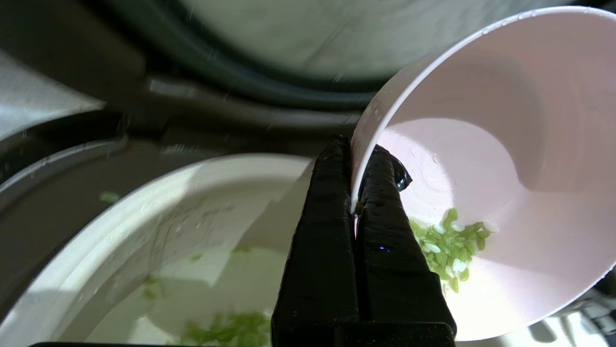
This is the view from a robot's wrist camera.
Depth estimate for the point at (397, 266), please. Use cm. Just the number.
7.8
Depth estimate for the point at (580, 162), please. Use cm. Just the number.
14.1
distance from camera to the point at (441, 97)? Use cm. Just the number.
14.5
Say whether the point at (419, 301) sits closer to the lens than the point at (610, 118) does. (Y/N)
Y
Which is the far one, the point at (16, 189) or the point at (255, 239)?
point at (255, 239)
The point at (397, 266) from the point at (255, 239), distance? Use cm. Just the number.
18.6
